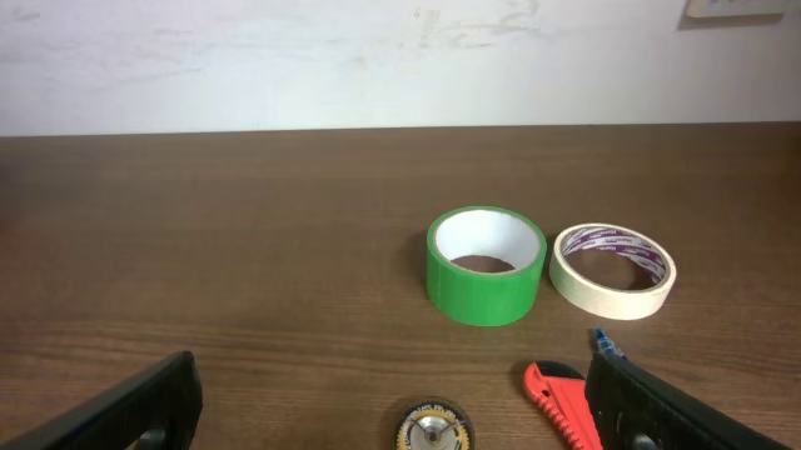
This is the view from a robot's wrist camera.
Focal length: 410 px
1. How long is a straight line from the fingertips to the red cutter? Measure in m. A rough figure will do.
0.19
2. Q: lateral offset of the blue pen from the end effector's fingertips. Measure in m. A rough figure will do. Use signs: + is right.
0.14
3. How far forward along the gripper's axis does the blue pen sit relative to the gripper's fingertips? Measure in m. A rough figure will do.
0.15
